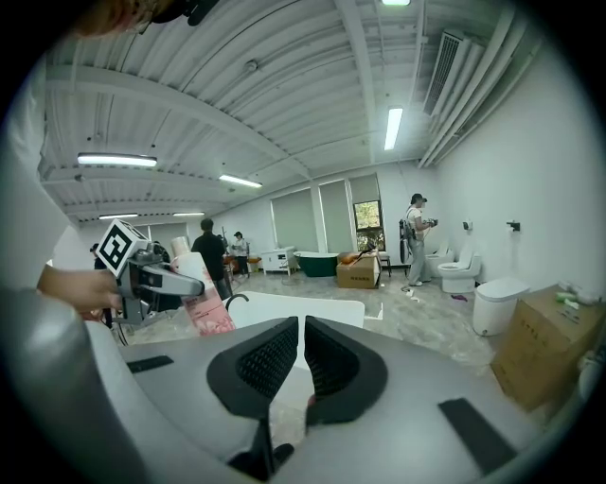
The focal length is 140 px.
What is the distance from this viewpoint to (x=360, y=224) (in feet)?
13.083

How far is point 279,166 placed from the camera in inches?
130.34

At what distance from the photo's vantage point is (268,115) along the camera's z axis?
163.5cm

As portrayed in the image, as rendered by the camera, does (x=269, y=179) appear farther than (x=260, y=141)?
Yes

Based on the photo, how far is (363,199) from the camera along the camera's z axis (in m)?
3.810

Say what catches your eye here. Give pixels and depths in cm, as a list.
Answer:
- held bottle (206, 305): 20.3 cm

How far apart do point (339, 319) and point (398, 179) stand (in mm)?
3893

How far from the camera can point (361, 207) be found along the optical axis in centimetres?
389.6

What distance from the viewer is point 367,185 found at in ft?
12.126

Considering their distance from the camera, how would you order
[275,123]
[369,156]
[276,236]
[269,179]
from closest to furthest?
[275,123], [369,156], [269,179], [276,236]

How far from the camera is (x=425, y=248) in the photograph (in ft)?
9.947

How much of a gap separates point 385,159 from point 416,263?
2670mm

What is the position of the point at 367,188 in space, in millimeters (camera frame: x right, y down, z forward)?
(1894, -1584, 3706)

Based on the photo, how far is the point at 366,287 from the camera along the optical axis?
259.6 centimetres

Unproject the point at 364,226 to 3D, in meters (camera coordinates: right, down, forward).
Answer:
(1.830, -0.510, 3.955)

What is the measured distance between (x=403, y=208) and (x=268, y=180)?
3.922 m

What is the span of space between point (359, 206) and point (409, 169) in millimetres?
1746

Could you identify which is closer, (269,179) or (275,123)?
(275,123)
